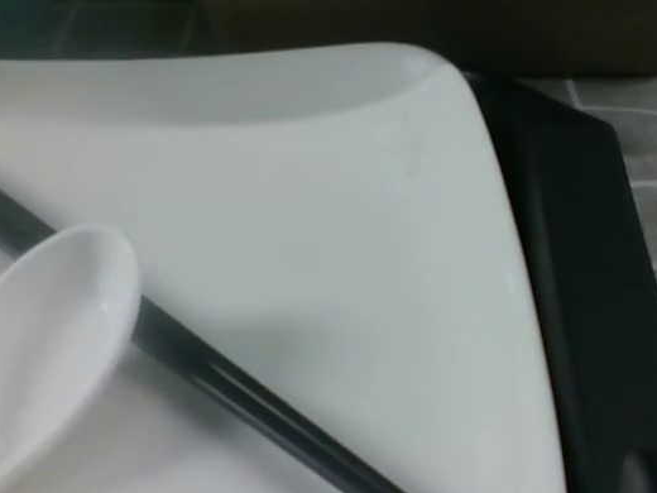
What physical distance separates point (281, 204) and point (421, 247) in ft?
0.163

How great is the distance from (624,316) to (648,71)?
0.495 ft

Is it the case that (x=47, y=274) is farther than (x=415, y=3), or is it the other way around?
(x=415, y=3)

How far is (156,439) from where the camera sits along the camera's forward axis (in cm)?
29.1

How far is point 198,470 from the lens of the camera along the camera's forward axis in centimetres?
28.4

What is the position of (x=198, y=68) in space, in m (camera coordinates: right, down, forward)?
(-0.043, -0.059, 0.382)

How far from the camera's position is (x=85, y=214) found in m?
0.355

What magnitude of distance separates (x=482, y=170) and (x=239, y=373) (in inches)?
3.70

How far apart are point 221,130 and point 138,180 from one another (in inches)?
1.28

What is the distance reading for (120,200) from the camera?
1.181ft

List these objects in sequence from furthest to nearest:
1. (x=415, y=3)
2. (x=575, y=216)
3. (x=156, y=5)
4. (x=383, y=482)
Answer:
1. (x=156, y=5)
2. (x=415, y=3)
3. (x=575, y=216)
4. (x=383, y=482)

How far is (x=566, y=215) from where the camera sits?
0.310 metres

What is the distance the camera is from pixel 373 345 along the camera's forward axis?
30.9 cm

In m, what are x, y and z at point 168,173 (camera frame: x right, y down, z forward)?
(-0.051, -0.023, 0.368)

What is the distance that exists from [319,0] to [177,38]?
0.086 metres

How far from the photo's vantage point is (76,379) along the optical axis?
0.272 m

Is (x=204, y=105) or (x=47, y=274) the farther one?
(x=204, y=105)

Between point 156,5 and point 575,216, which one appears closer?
point 575,216

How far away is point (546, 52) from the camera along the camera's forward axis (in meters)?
0.393

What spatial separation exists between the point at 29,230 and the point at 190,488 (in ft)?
0.340

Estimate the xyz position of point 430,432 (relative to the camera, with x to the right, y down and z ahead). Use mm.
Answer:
(25, 46, 283)

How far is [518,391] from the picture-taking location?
275mm

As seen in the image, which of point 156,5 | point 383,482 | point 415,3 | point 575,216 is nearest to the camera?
point 383,482
